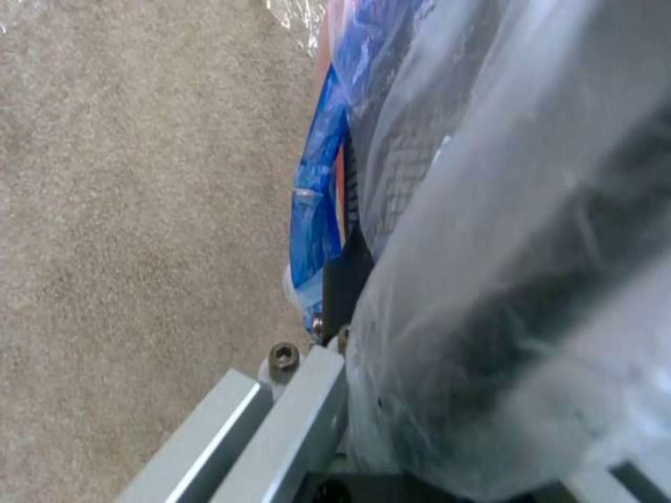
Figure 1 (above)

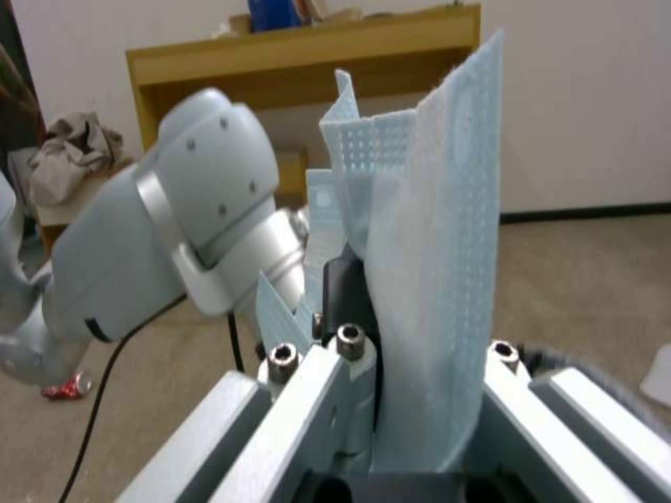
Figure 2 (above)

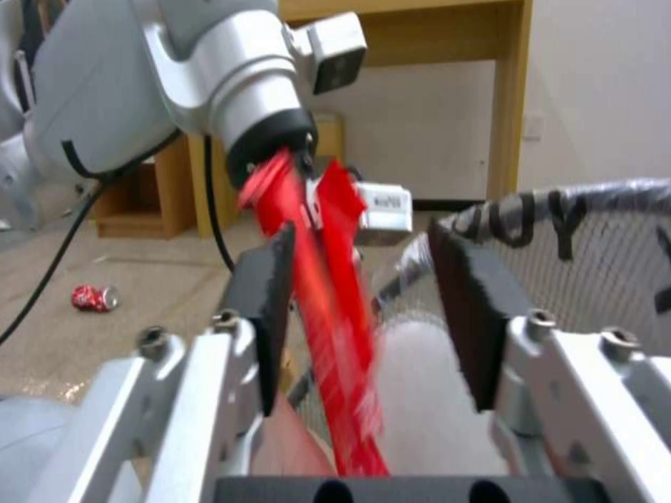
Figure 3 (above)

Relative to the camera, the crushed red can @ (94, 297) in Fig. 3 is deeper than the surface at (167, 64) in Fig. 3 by 87.1cm.
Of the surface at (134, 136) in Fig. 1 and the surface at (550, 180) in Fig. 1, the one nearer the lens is the surface at (550, 180) in Fig. 1.
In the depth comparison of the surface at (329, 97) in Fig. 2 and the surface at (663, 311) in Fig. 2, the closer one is the surface at (663, 311) in Fig. 2.
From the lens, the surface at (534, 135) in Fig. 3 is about 172.8cm away.
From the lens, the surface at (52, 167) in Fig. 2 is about 149.9cm away.
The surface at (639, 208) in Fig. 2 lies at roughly 181.6cm from the camera.
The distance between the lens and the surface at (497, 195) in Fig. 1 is 5.5cm.
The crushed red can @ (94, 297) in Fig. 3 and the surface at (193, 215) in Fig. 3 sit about 75.2cm from each other.
